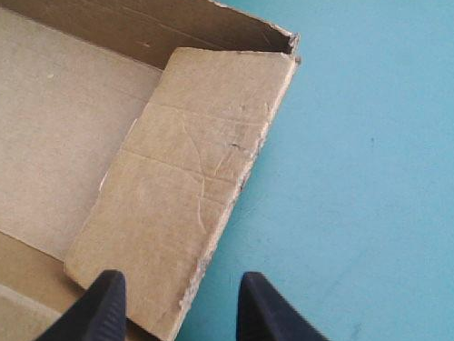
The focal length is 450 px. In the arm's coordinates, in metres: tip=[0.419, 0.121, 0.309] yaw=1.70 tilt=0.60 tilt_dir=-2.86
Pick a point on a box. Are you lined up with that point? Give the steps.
Box: pixel (84, 137)
Going straight down, the gripper lands at: (204, 296)
Error right in the picture ~ -0.099 m
Error up in the picture ~ 0.123 m
Picture right, in the arm's axes = (cos(yaw), sin(yaw)) = (cos(1.70), sin(1.70)) = (-0.129, 0.992)
Picture up, in the arm's axes = (-sin(yaw), cos(yaw)) = (-0.992, -0.129)
Move = error right * picture right + error up * picture up = -0.099 * (-0.129, 0.992) + 0.123 * (-0.992, -0.129) = (-0.109, -0.114) m
Goal = tip + move = (0.419, 0.121) + (-0.109, -0.114) = (0.310, 0.007) m
Length of the move = sqrt((-0.109)**2 + (-0.114)**2) = 0.158 m
Lined up (within 0.02 m)? 0.158 >= 0.02, so no
